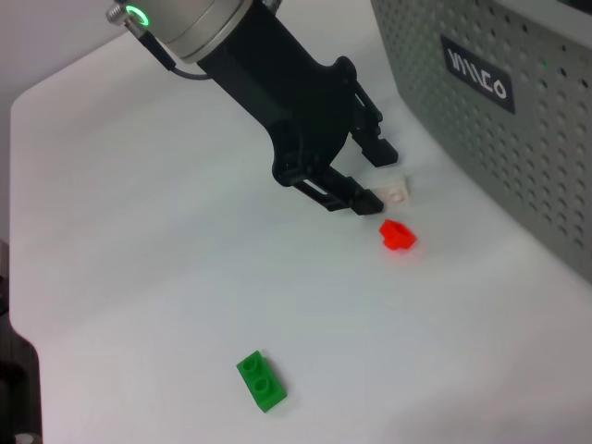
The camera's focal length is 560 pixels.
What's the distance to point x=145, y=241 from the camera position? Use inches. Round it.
Looks like 17 inches.
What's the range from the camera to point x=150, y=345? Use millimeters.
Looks like 375 millimeters.
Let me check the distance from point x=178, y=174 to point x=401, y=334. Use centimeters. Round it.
Estimated: 26 centimeters.
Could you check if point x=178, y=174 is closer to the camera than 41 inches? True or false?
True.
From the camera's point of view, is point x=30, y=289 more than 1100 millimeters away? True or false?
False.
